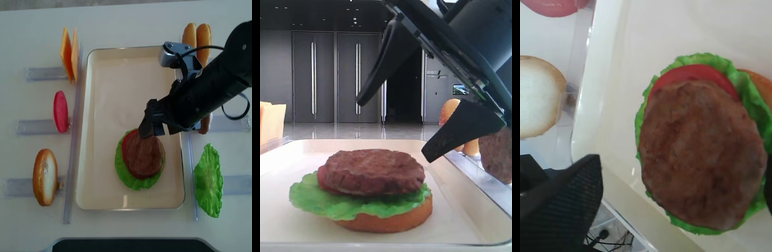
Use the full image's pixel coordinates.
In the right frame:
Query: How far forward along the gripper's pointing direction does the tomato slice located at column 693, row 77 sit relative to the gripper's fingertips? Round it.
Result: 6 centimetres
